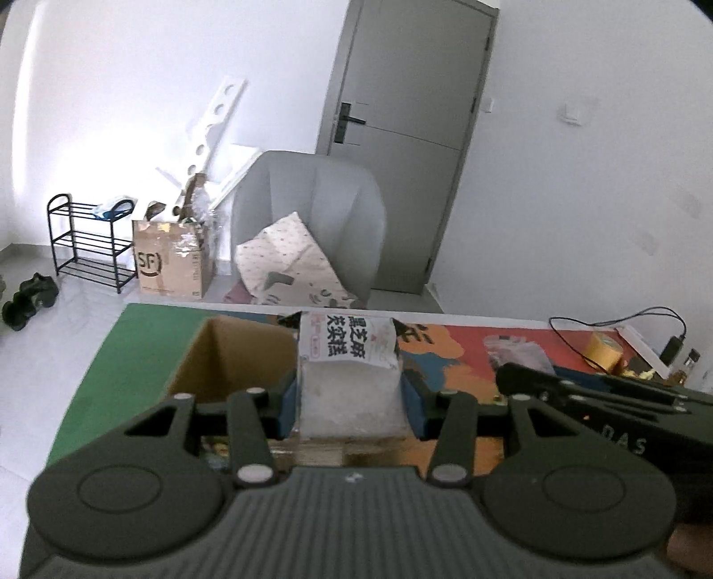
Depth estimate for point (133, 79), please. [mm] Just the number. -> 1229
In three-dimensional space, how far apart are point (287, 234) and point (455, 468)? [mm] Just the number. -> 952
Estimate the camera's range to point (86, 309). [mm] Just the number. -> 1370
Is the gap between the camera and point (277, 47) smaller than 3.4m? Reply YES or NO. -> YES
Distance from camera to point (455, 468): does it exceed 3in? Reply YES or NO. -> NO
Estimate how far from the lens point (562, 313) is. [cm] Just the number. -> 107.3
